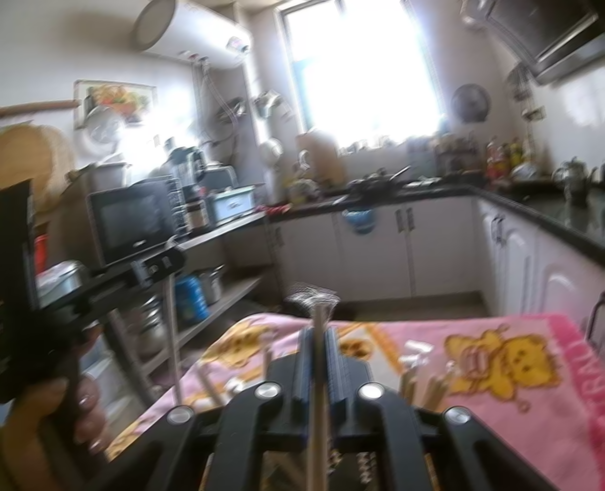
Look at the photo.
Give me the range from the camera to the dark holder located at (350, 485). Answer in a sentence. The distance from the camera to the dark holder located at (350, 485) comes out to 0.18 m.
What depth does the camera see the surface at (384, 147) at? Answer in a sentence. Relative to the camera, the surface at (384, 147) sits at a depth of 1.96 m.
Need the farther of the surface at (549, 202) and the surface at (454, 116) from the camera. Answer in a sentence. Of the surface at (549, 202) and the surface at (454, 116), the more remote from the camera is the surface at (454, 116).
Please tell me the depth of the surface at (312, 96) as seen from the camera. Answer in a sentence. In this image, the depth of the surface at (312, 96) is roughly 2.14 m.
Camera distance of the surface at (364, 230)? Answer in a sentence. Seen from the camera, the surface at (364, 230) lies at a depth of 1.56 m.
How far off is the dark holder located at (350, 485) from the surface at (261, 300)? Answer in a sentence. The dark holder located at (350, 485) lies at a distance from the surface at (261, 300) of about 1.62 m.
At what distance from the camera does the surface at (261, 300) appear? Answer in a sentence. The photo places the surface at (261, 300) at a depth of 1.76 m.
